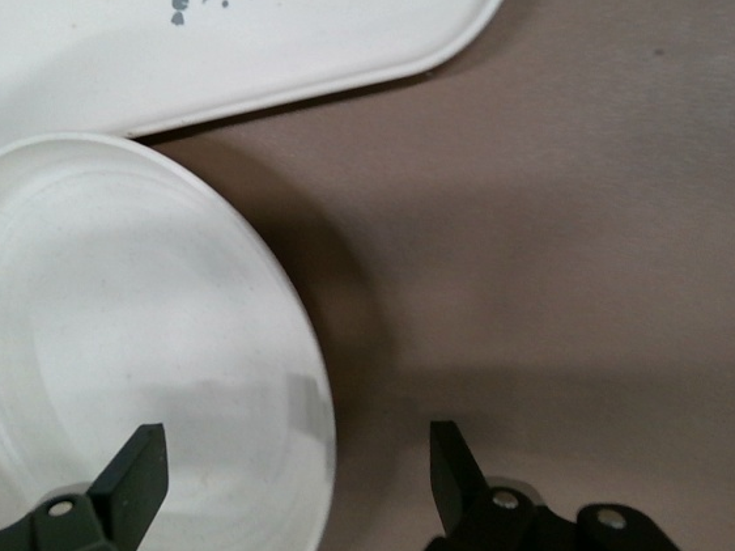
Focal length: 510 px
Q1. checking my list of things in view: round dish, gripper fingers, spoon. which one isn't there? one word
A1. Spoon

Q2. How far off is the plate at (106, 329) from the fingertips in each gripper direction?
A2. 8.3 cm left, 2.2 cm up and 5.1 cm forward.

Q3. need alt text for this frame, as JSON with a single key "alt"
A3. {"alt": "Wrist camera view of two black gripper fingers, with a white round dish and part of a white rounded-corner tray on a brown surface"}

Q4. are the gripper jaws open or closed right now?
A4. The gripper jaws are open.

Q5. To point the jaws dead-on at the tray at (171, 54), how much should they move horizontally and vertically in the gripper's frame?
A5. 4.4 cm left and 12.6 cm up.

Q6. Guess how far the tray at (171, 54) is from the lens.
A6. 17.3 cm.

